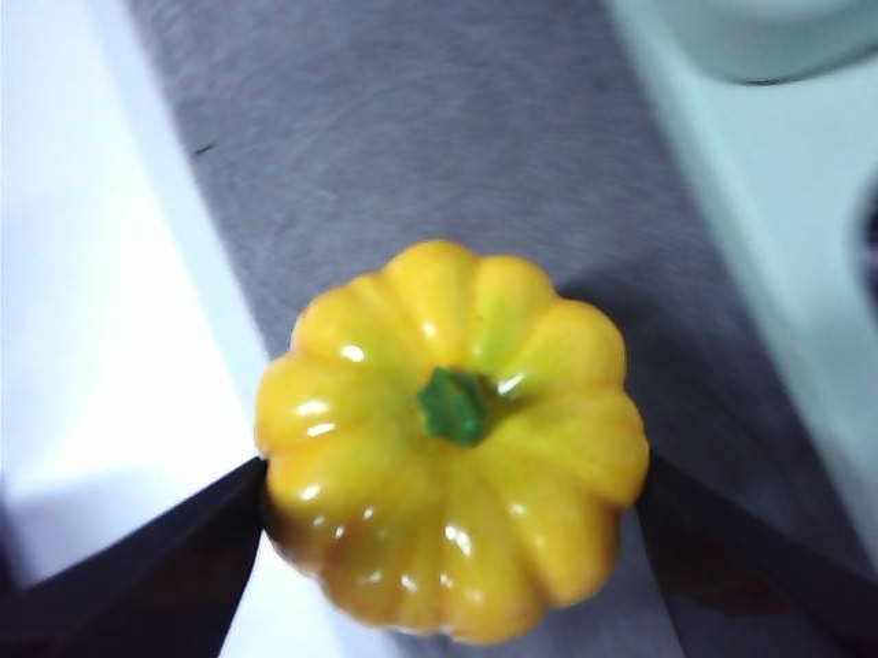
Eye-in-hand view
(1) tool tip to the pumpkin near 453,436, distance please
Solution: 2.7 centimeters from the fingertips.
